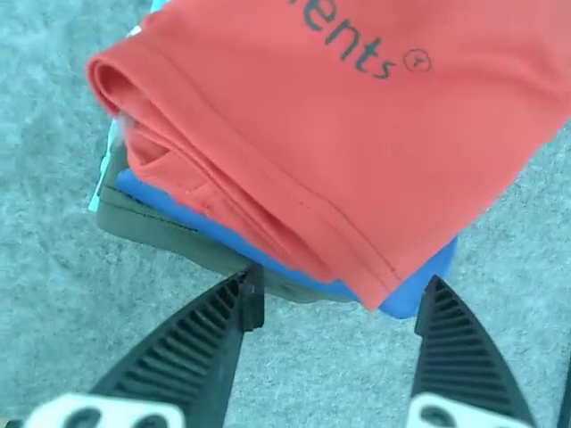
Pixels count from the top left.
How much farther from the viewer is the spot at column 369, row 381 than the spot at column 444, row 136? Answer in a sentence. The distance from the camera to the spot at column 369, row 381 exceeds that to the spot at column 444, row 136 by 5.1 in.
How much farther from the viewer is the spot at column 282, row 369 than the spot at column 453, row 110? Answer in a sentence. The distance from the camera to the spot at column 282, row 369 exceeds that to the spot at column 453, row 110 by 4.3 in.
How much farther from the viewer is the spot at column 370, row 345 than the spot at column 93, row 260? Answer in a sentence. The distance from the camera to the spot at column 370, row 345 exceeds that to the spot at column 93, row 260 by 2.2 in.
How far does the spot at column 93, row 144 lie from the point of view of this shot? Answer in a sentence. Relative to the camera, the spot at column 93, row 144 sits at a depth of 7.8 in.
